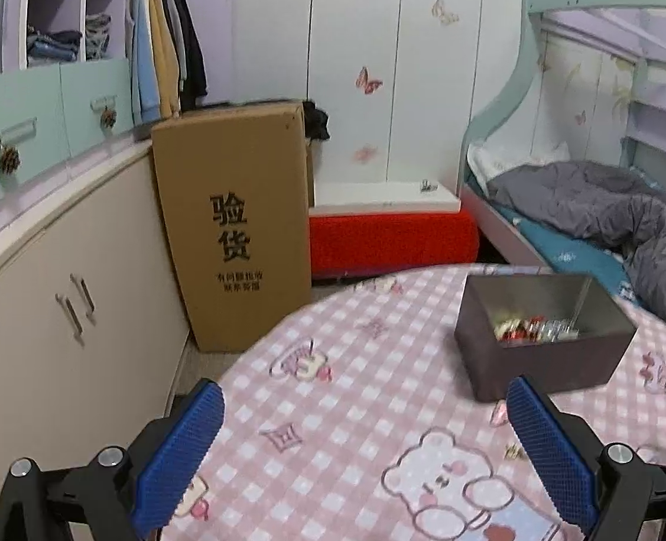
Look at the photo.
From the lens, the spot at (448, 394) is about 27.1 cm away.
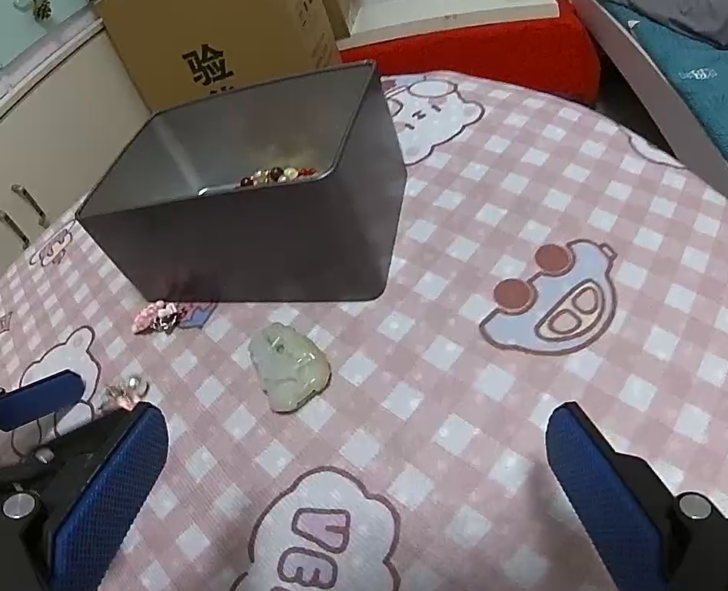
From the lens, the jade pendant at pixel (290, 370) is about 19.1 cm away.
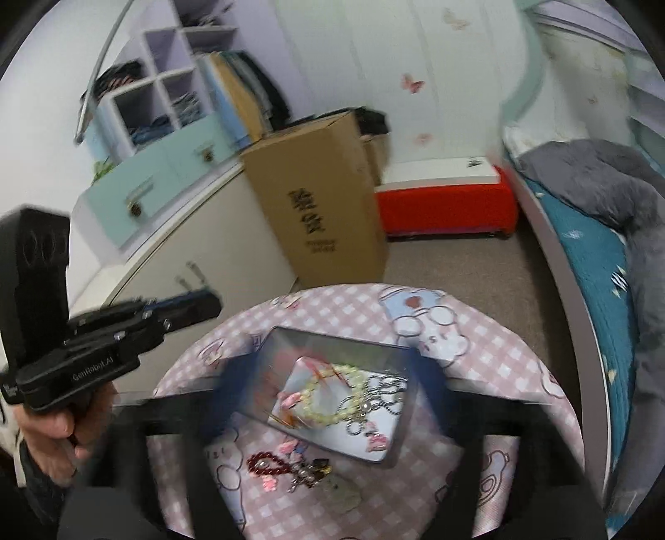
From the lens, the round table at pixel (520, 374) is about 18.4 cm away.
